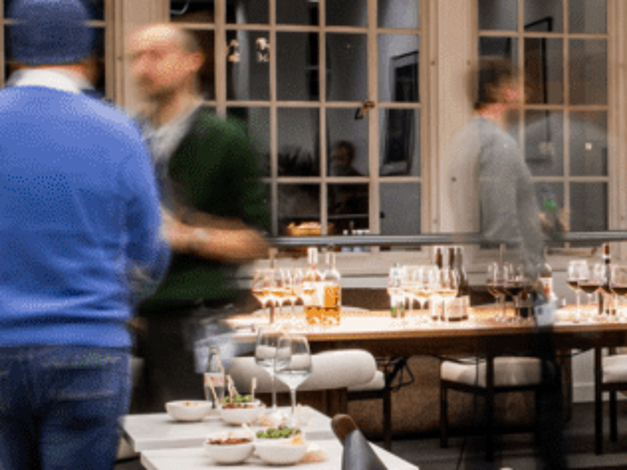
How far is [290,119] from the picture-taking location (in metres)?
8.35

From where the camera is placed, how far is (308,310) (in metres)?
5.53

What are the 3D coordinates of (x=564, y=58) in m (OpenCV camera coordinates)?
(1.46, -1.03, 8.51)

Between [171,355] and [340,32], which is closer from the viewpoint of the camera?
[171,355]

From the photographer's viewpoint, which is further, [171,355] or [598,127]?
[598,127]

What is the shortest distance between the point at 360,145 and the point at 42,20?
530 centimetres

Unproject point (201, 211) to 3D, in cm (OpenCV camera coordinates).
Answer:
(-28, -6, 377)

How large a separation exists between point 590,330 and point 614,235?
160 cm

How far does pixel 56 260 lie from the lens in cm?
308

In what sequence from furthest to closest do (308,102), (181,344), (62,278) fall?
(308,102)
(181,344)
(62,278)

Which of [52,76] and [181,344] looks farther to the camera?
[181,344]

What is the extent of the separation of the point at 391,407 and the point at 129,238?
3.74 meters

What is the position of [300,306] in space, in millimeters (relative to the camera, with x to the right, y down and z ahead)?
(-45, 280, 5837)

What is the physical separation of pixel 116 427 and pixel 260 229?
0.82 metres

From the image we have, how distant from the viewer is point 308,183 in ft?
27.3

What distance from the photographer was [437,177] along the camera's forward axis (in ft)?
27.2

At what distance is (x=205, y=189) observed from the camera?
3790 millimetres

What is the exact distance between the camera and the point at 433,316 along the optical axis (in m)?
5.61

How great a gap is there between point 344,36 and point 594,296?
303cm

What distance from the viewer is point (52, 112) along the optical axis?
10.1 ft

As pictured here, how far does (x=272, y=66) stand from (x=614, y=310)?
3.26 m

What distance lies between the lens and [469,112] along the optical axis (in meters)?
8.15

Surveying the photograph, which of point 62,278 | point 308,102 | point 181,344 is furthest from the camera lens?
point 308,102
